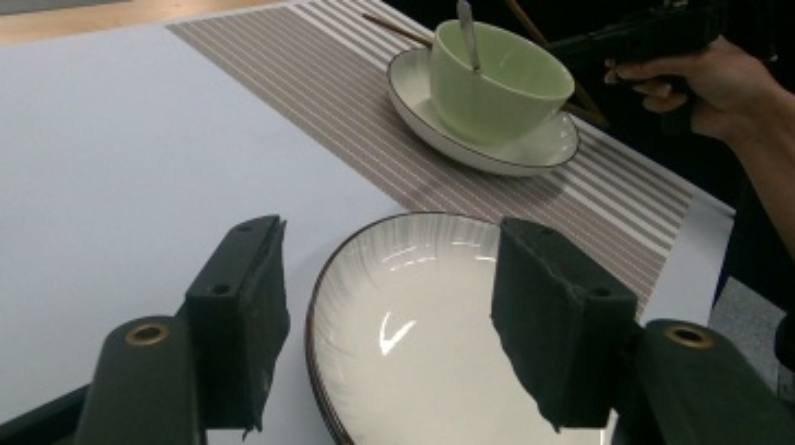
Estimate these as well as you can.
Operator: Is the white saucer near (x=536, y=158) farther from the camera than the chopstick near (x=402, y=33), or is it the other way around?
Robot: The chopstick
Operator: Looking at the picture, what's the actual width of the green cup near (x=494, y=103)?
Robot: 11 centimetres
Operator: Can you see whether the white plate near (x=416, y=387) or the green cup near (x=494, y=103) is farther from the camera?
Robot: The green cup
